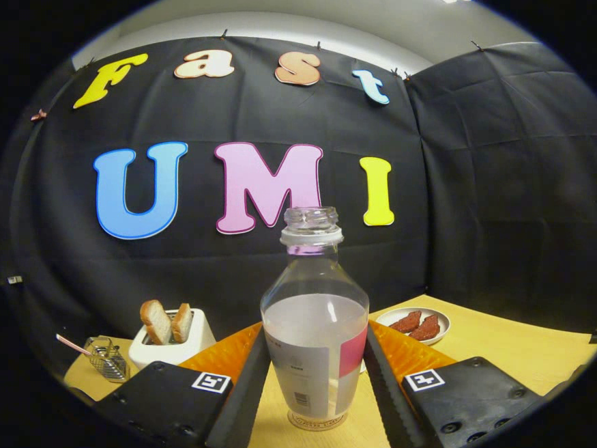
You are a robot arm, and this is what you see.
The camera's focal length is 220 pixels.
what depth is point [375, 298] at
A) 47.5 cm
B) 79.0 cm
B) 79.0 cm
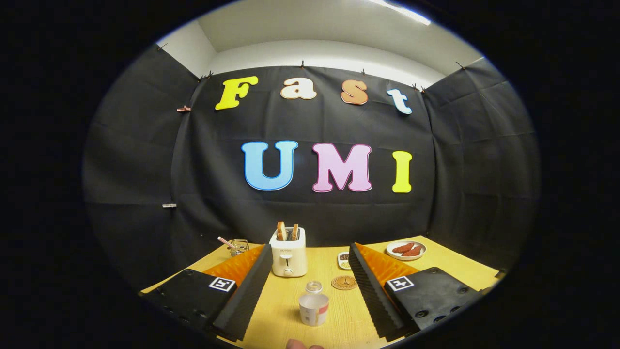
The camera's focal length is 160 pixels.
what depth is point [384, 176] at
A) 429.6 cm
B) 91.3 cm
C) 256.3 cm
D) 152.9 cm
B) 91.3 cm
